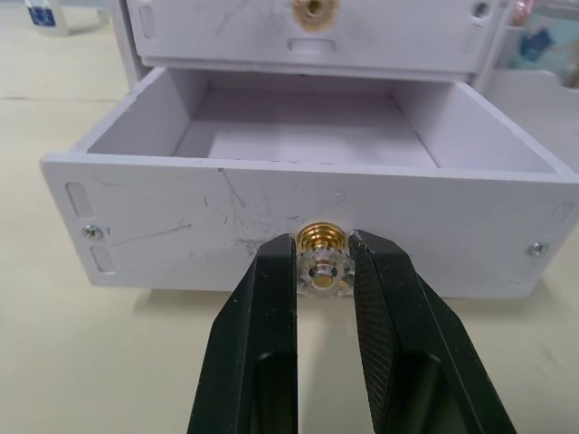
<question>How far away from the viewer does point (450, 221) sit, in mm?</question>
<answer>Approx. 99 millimeters</answer>
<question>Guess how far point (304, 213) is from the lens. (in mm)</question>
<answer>Approx. 98 millimeters</answer>
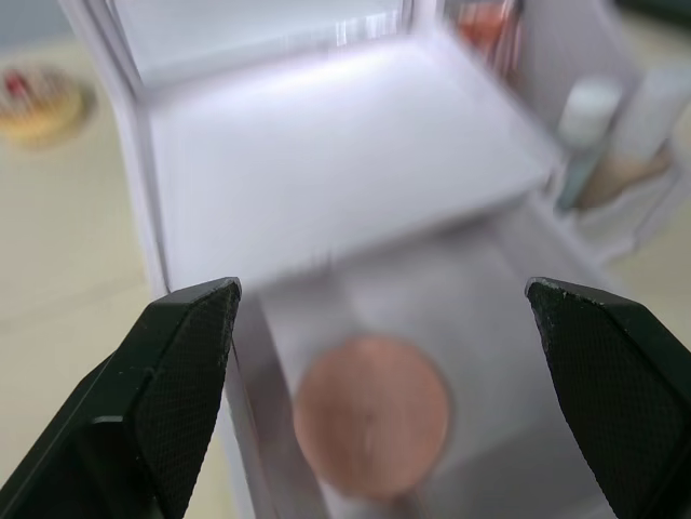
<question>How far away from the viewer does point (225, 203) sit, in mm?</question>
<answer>Approx. 189 millimeters</answer>
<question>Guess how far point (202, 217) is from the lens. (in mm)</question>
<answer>Approx. 184 millimeters</answer>
